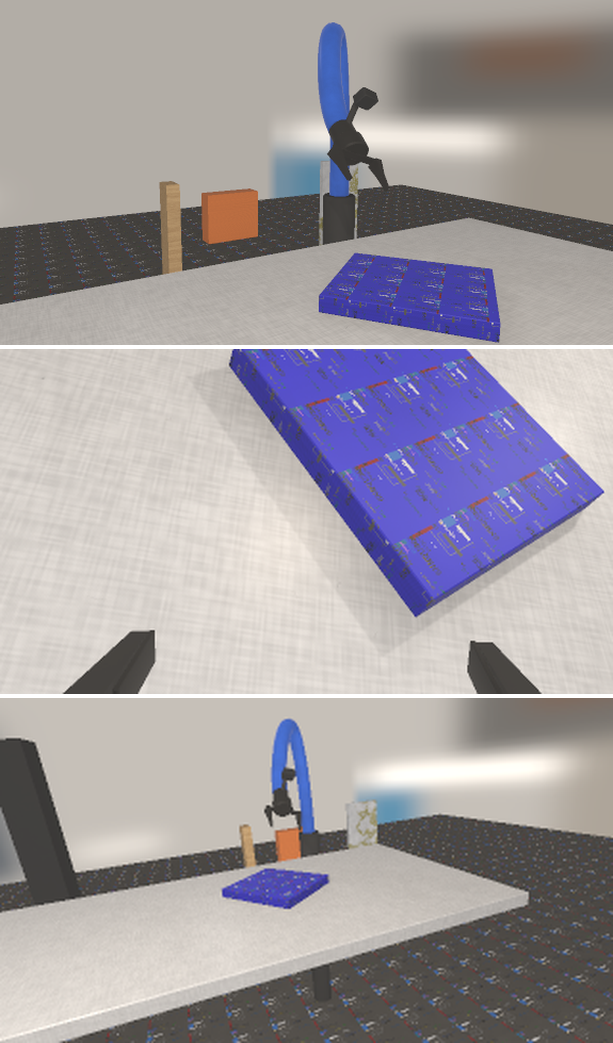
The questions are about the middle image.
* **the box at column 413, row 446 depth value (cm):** 35.8
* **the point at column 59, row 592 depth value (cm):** 26.7
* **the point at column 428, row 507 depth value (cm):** 33.3
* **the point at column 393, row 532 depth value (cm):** 31.5
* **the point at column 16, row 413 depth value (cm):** 31.2
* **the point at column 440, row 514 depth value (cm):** 33.3
